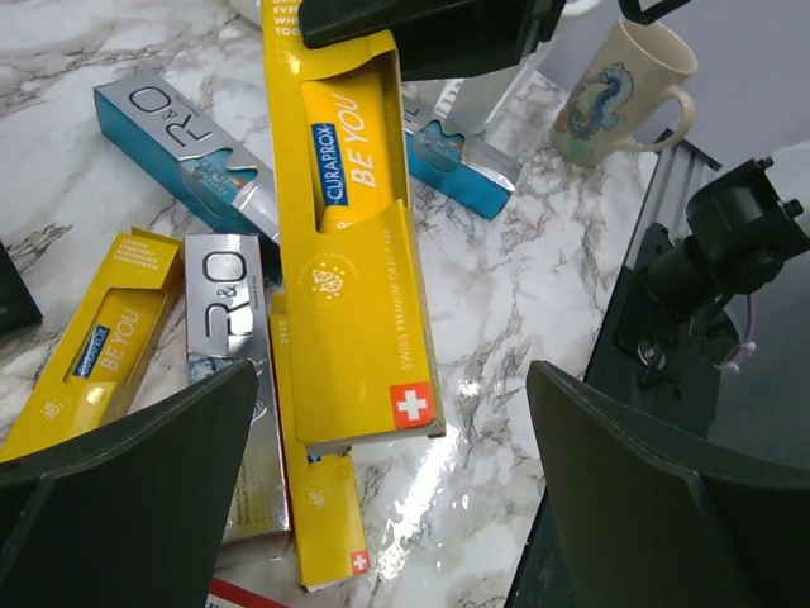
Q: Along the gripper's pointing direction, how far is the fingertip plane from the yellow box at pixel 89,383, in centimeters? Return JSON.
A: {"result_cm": 5.4}
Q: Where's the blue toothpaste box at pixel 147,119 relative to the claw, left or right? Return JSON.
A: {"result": "left"}
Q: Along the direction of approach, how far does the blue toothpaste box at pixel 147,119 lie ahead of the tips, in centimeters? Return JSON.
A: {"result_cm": 24.7}
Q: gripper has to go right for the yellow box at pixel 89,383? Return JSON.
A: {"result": false}
